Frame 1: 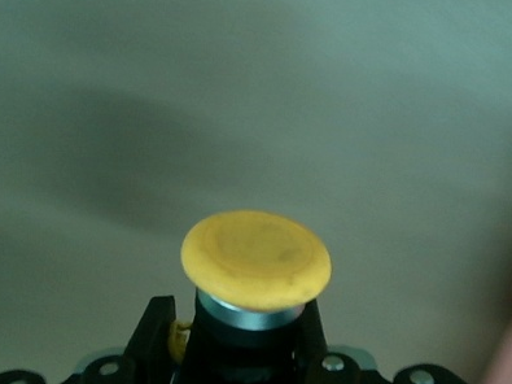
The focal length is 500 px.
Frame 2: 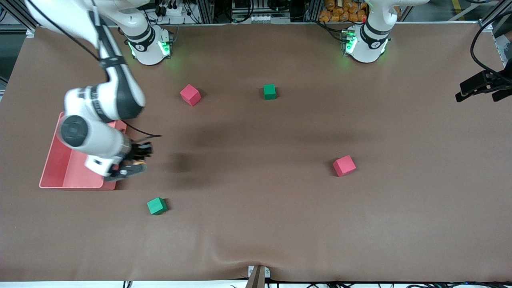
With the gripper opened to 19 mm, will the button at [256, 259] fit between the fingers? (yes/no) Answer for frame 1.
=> no
